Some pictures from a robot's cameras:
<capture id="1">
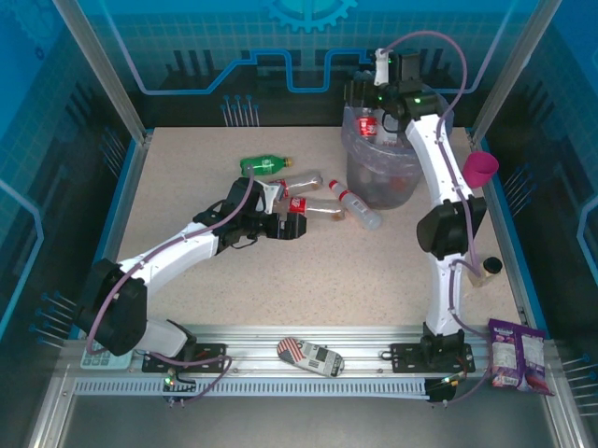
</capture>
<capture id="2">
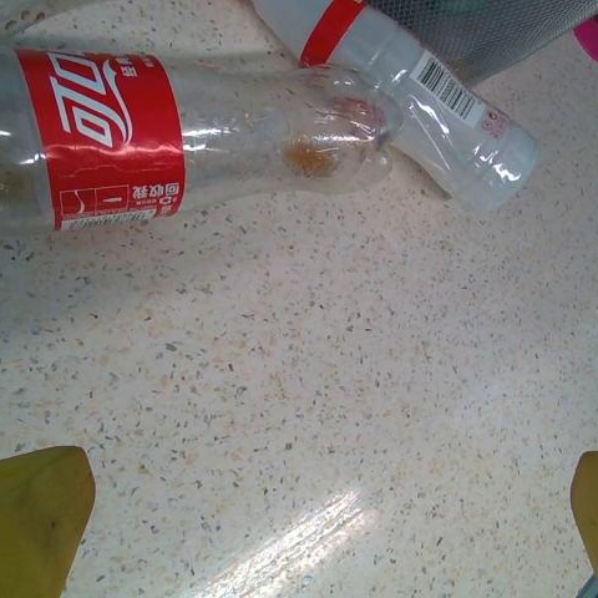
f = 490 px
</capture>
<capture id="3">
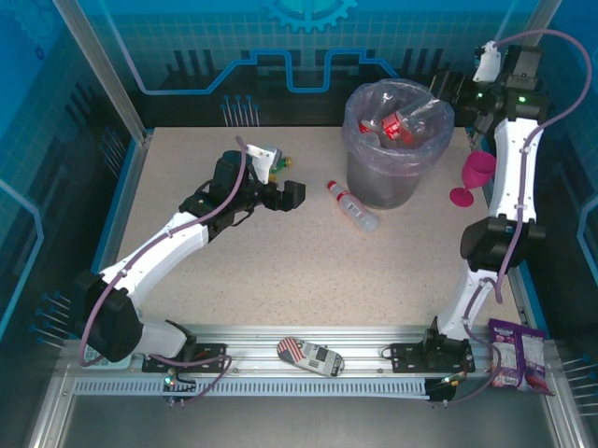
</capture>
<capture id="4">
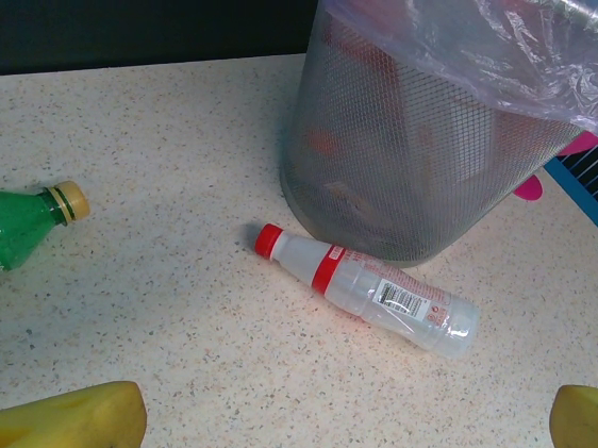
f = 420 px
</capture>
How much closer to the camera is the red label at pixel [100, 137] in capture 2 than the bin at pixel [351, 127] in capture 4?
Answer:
0.147 m
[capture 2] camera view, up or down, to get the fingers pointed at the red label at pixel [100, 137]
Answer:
up
